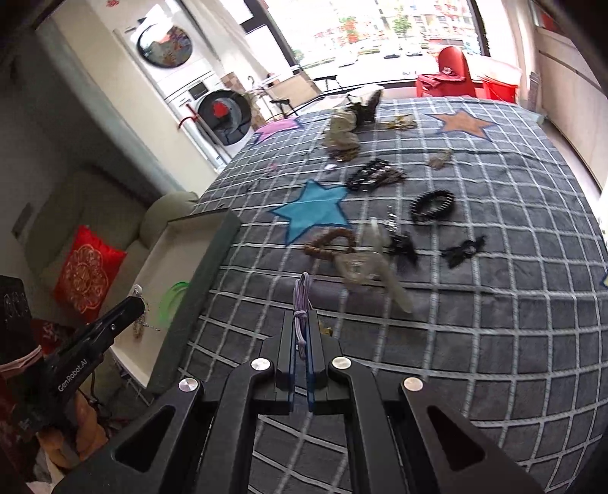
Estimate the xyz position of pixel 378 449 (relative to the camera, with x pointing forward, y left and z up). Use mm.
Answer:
(38, -18, -43)

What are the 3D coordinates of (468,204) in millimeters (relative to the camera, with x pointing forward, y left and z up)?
(215, -201, 65)

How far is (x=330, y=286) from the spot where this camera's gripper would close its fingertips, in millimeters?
113

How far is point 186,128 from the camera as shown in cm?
111.0

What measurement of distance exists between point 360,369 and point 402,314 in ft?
0.461

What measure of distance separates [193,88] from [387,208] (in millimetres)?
1874

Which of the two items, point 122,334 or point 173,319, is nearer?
point 173,319

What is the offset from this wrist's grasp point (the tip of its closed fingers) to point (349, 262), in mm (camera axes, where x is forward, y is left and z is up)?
(83, -46, 35)

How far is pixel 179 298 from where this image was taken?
32.6cm

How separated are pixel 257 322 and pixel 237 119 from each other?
1.901 meters

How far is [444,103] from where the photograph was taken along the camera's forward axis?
14.13 inches

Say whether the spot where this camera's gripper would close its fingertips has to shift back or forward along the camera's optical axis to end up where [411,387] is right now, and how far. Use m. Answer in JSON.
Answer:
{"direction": "back", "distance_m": 0.072}

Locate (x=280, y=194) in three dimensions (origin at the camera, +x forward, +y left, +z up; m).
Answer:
(0.372, 0.028, 0.106)

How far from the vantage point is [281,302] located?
251 millimetres

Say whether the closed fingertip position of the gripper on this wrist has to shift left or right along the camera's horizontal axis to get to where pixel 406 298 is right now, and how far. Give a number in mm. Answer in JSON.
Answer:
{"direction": "right", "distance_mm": 94}

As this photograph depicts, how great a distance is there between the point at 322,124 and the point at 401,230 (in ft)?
1.265

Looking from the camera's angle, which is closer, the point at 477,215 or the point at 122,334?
the point at 477,215

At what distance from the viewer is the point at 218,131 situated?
1.603 meters

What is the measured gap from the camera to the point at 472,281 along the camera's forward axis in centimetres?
17.2

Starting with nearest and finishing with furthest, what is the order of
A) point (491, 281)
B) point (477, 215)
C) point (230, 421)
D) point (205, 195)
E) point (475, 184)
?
point (230, 421) → point (491, 281) → point (477, 215) → point (475, 184) → point (205, 195)

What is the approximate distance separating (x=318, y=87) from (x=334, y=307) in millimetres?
1888

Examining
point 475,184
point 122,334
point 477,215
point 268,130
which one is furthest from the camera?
point 268,130

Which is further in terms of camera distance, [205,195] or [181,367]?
[205,195]

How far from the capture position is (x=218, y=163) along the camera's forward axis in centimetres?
141.5

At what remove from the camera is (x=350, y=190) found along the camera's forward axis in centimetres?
30.8

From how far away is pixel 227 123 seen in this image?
63.35 inches

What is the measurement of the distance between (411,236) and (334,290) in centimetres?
10.2
